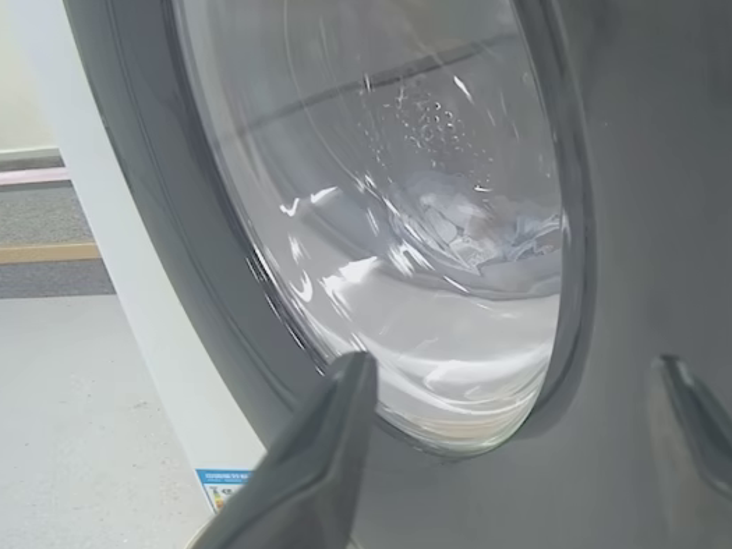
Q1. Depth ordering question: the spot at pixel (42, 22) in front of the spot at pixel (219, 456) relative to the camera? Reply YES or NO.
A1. YES

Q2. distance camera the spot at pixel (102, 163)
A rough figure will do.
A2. 51 cm

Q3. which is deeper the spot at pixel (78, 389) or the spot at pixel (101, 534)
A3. the spot at pixel (78, 389)

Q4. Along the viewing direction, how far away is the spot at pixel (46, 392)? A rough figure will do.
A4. 123 cm

